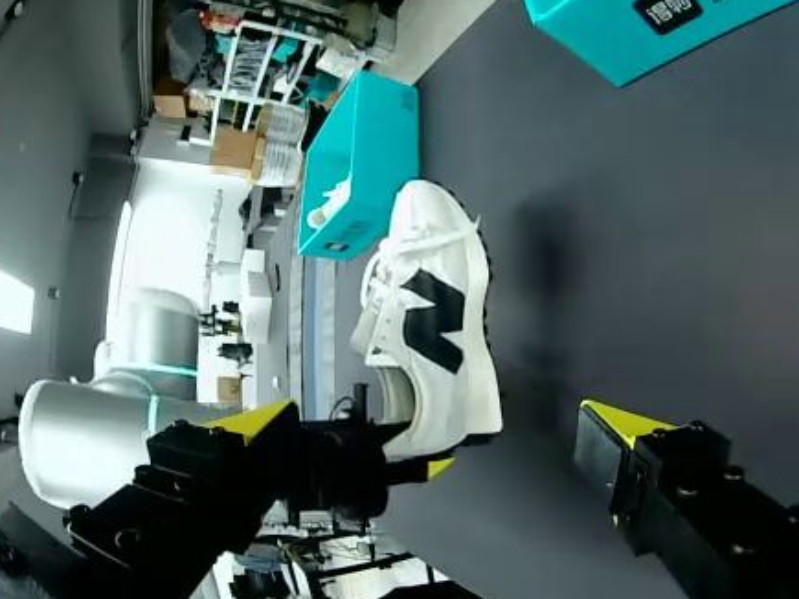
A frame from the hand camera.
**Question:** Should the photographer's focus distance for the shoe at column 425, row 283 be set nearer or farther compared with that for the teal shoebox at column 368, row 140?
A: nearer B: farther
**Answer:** A

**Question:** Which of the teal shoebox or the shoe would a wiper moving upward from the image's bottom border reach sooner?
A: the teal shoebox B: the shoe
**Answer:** B

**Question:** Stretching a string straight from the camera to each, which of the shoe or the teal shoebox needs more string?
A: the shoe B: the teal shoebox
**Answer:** B

